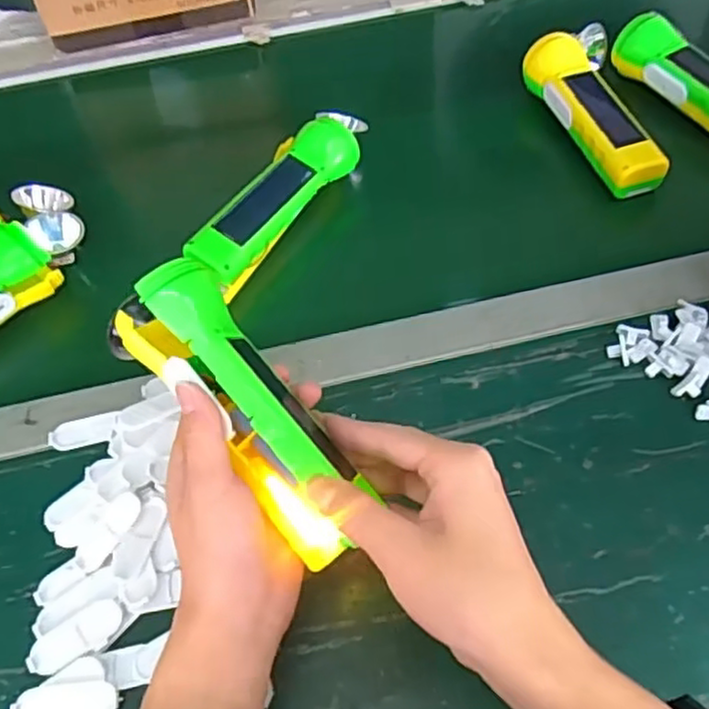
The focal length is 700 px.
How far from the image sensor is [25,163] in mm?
873

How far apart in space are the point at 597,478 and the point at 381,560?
0.551 ft

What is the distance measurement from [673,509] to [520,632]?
16.9 centimetres

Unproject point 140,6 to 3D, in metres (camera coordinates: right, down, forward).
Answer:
(-0.211, -0.341, 0.686)

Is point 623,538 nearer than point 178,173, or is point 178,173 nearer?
point 623,538

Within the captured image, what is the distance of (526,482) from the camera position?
412mm

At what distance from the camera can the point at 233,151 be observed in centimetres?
81.9

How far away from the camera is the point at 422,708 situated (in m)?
0.34

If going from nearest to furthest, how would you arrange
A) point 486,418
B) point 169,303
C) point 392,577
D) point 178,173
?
1. point 392,577
2. point 169,303
3. point 486,418
4. point 178,173

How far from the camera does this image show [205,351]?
0.34m

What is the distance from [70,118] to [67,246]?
1.322 ft

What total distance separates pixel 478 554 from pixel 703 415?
215 mm

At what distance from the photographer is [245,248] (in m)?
0.50

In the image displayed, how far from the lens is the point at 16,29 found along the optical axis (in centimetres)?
75.8

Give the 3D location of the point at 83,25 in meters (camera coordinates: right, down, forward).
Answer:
(-0.267, -0.324, 0.687)

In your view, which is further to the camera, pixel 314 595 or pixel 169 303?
pixel 314 595

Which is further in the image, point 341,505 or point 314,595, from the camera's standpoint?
point 314,595

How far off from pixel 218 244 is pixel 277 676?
28.3 cm

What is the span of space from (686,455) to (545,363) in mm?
99

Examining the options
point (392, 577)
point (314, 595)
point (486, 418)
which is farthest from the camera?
point (486, 418)

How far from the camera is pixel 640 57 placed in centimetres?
60.4

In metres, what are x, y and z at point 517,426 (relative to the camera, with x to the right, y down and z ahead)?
(0.100, 0.044, 0.430)

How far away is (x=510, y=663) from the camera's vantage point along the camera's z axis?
10.62 inches
